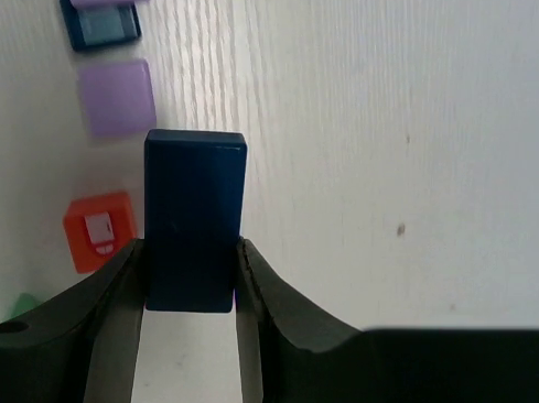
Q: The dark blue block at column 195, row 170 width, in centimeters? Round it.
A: 3 cm
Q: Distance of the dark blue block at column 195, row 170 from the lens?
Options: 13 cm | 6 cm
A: 13 cm
